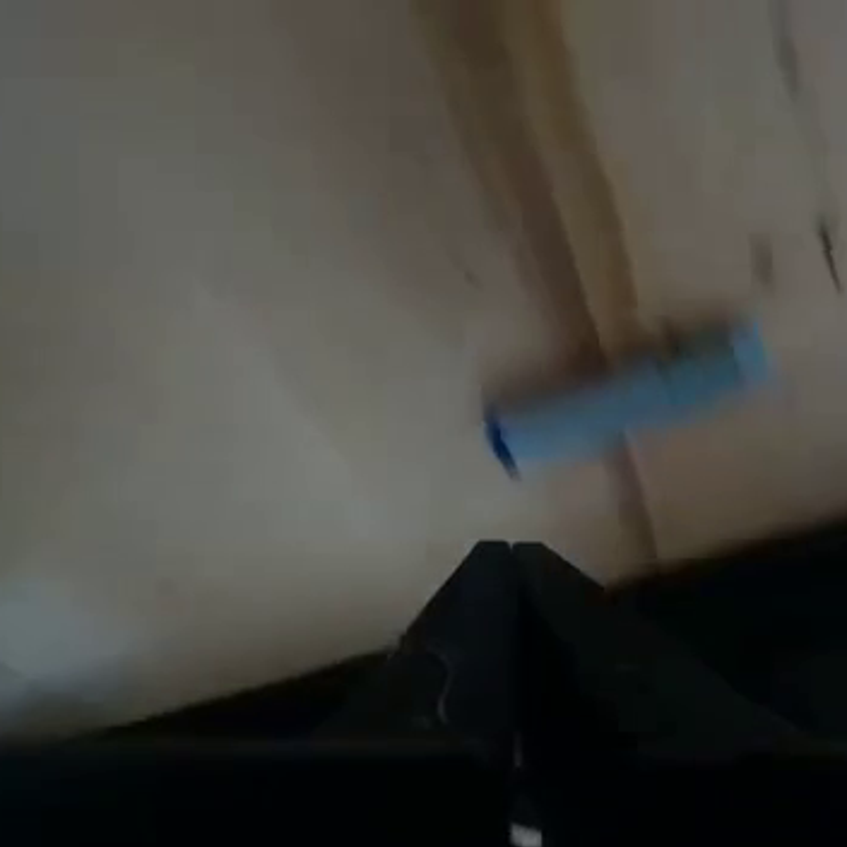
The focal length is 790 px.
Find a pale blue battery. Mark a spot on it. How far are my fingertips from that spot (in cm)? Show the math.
Where the fingertips would meet: pixel (507, 572), depth: about 10.9 cm
Pale blue battery: pixel (619, 407), depth: about 12.7 cm
Forward = object depth - fingertip depth = 12.7 - 10.9 = 1.8 cm
Right of the fingertips: about 2.0 cm
Down from the fingertips: about -2.3 cm
Distance = sqrt(forward^2 + right^2 + down^2) = sqrt(1.8^2 + 2.0^2 + (-2.3)^2) = 3.5 cm
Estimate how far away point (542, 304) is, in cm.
11.1
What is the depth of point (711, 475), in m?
0.142
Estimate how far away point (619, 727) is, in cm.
6.0
